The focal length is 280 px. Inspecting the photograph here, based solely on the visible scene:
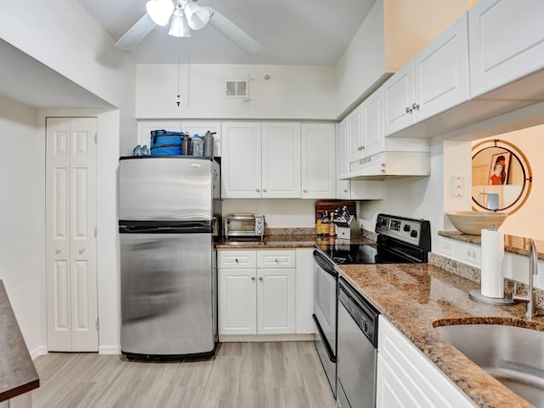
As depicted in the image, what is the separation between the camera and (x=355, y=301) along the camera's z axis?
59.7 inches

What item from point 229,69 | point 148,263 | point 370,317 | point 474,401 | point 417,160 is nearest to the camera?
point 474,401

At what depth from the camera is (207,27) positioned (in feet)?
7.50

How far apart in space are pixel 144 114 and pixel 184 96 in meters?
0.45

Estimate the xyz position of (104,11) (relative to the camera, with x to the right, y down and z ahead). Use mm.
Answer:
(-1251, -1435, 2078)

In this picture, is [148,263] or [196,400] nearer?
[196,400]

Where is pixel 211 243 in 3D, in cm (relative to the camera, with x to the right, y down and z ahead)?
(-52, 34, 243)

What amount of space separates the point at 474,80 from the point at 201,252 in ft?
6.93

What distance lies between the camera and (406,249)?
2.15 m

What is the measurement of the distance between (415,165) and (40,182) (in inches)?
123

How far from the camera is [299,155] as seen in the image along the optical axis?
3.05 meters

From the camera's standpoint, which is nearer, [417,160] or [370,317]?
[370,317]

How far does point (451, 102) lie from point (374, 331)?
1089mm

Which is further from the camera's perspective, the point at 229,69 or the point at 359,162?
the point at 229,69

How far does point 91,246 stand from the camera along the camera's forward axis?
2.54 metres

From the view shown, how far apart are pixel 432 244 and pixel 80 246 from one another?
9.54ft

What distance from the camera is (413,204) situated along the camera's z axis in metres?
2.18

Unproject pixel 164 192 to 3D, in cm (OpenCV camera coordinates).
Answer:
(-91, -10, 236)

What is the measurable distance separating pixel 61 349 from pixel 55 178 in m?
1.56

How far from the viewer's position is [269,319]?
2.70m

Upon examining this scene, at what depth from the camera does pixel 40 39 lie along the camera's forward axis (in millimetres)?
1632

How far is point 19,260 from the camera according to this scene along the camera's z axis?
2337mm

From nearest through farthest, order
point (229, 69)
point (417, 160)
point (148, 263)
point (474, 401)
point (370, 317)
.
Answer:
1. point (474, 401)
2. point (370, 317)
3. point (417, 160)
4. point (148, 263)
5. point (229, 69)
